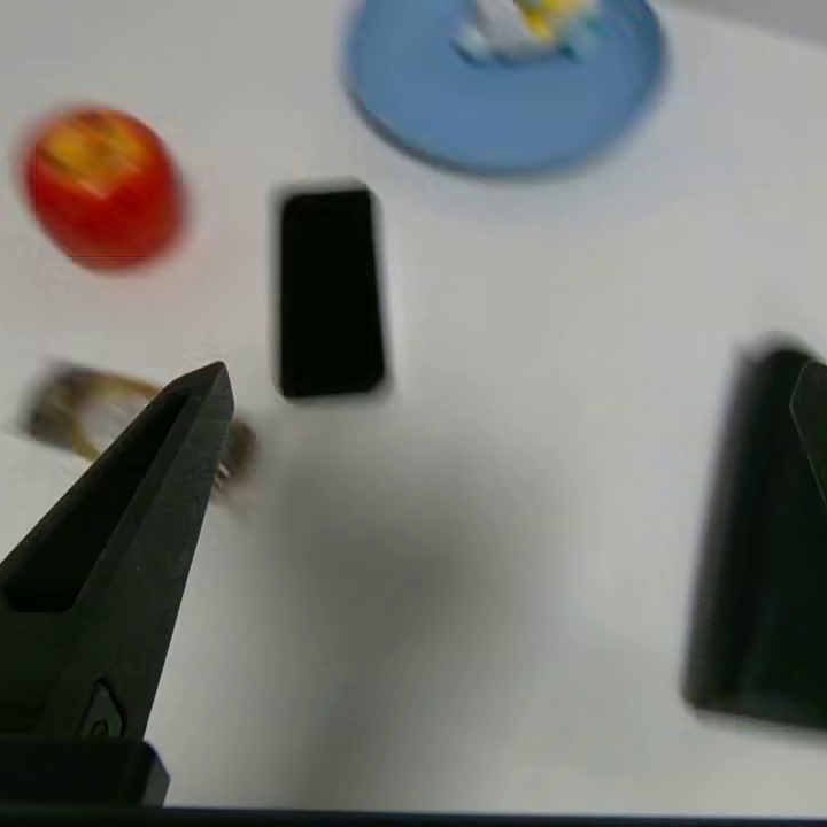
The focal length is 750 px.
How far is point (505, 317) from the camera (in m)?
0.396
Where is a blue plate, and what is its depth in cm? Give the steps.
Position in the image: (499, 118)
Endpoints: (349, 87), (657, 87)
Span in the image = 657 − 349 = 308 px
Physical span ≈ 18.4 cm
Distance = focal length × physical span ÷ span in the image = 750 × 18.4 ÷ 308 = 44.8 cm
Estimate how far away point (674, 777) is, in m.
0.305
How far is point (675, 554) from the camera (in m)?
0.344
